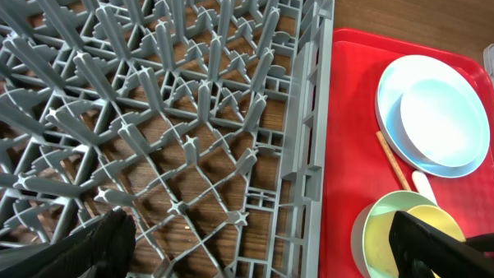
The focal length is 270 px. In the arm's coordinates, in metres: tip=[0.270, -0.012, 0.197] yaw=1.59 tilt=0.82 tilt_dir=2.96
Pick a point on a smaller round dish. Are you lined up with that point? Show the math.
Smaller round dish: at (444, 117)
Going straight down, the gripper lands at: (222, 224)
Gap right in the image ≈ 0.297 m
Gap up in the image ≈ 0.142 m
Image right, in the arm's axes = (cos(yaw), sin(yaw)) = (cos(1.59), sin(1.59)) = (-0.019, 1.000)
Image up, in the arm's axes = (-sin(yaw), cos(yaw)) = (-1.000, -0.019)
Move = gap right × image right + gap up × image up = 0.297 × (-0.019, 1.000) + 0.142 × (-1.000, -0.019) = (-0.148, 0.294) m
New position = tip + move = (0.270, -0.012) + (-0.148, 0.294) = (0.122, 0.282) m
Length of the move = √((-0.148)² + 0.294²) = 0.329 m
Lined up (within 0.02 m)? 0.329 ≥ 0.02, so no
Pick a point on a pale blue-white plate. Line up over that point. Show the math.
Pale blue-white plate: at (390, 105)
Going straight down, the gripper lands at: (222, 224)
Gap right in the image ≈ 0.224 m
Gap up in the image ≈ 0.159 m
Image right, in the arm's axes = (cos(yaw), sin(yaw)) = (cos(1.59), sin(1.59)) = (-0.019, 1.000)
Image up, in the arm's axes = (-sin(yaw), cos(yaw)) = (-1.000, -0.019)
Move = gap right × image right + gap up × image up = 0.224 × (-0.019, 1.000) + 0.159 × (-1.000, -0.019) = (-0.163, 0.221) m
New position = tip + move = (0.270, -0.012) + (-0.163, 0.221) = (0.107, 0.209) m
Length of the move = √((-0.163)² + 0.221²) = 0.275 m
Lined up before moving (within 0.02 m)? 0.275 ≥ 0.02, so no
